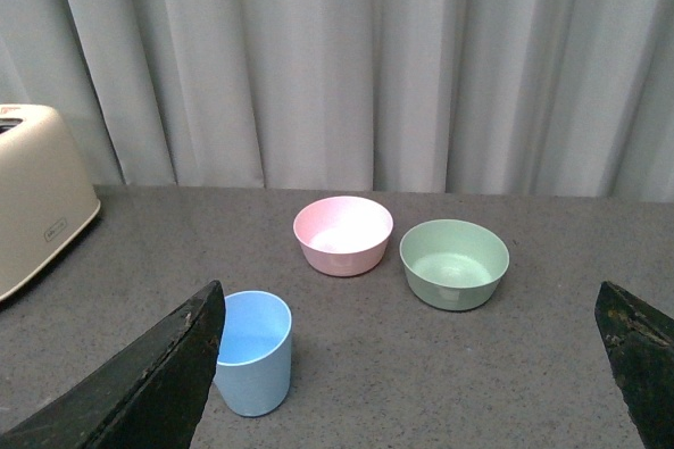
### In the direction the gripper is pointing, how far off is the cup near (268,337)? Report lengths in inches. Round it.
8 inches.

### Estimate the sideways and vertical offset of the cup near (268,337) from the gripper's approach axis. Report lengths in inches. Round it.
Left by 4 inches; down by 10 inches.

